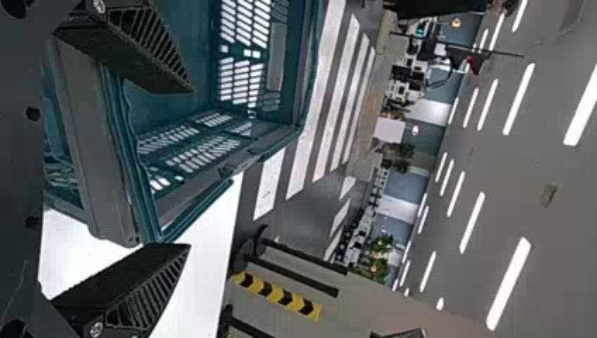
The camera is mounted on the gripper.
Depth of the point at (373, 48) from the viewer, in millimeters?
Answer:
5652
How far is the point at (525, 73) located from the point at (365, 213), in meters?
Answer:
8.643
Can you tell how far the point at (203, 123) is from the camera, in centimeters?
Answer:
42.4
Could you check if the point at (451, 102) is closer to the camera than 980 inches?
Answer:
yes
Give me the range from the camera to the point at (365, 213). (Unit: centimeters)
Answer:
1303.1
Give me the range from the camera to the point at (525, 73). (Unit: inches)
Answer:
206.3
